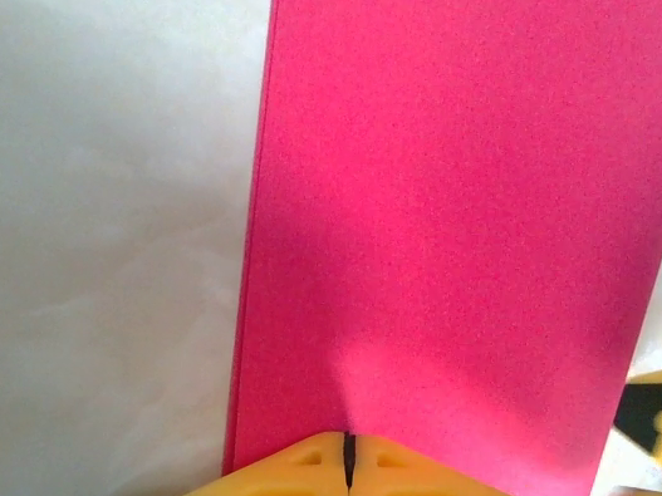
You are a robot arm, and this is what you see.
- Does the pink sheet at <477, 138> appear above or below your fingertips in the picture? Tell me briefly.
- The pink sheet at <477, 138> appears above the fingertips in the picture.
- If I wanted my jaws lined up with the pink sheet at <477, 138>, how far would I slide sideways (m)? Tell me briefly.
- Looks like 0.023 metres right.
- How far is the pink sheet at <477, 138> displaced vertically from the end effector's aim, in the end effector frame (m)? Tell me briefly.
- That's 0.055 metres up, gripper frame.
